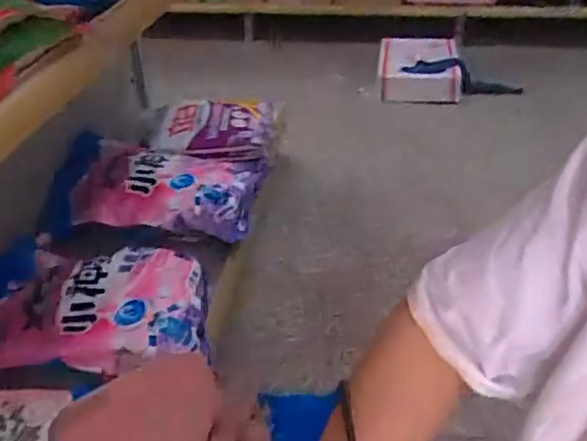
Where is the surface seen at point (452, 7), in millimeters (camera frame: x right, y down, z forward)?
(680, -907, 2452)

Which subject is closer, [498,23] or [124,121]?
[124,121]

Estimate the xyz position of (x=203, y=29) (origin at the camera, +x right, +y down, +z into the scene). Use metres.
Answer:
(-0.356, -0.758, 2.279)

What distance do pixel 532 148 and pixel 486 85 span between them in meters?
0.331

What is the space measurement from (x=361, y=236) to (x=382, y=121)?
60.8 centimetres

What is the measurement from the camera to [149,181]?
1.061 m

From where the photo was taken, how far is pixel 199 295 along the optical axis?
0.919 metres

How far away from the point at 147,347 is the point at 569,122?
1.770 metres

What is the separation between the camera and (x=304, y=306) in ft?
3.747

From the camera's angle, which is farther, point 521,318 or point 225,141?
point 225,141

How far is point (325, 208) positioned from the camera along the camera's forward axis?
1.511 m

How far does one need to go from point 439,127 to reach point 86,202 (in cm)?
136.3

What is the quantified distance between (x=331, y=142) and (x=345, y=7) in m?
0.791

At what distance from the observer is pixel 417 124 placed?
1996mm

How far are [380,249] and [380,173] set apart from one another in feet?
1.168

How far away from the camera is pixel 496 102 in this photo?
2064 millimetres

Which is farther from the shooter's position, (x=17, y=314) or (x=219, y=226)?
(x=219, y=226)

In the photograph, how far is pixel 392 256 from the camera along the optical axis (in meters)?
1.244

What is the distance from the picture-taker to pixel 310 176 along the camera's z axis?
1522 mm

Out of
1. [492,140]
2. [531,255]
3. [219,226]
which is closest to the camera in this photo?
[531,255]

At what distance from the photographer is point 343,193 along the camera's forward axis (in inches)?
60.54

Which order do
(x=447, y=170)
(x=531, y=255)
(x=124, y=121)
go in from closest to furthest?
(x=531, y=255) < (x=124, y=121) < (x=447, y=170)

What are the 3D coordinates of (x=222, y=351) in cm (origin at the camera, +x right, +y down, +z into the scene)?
(-13.0, 24.1, 105.4)
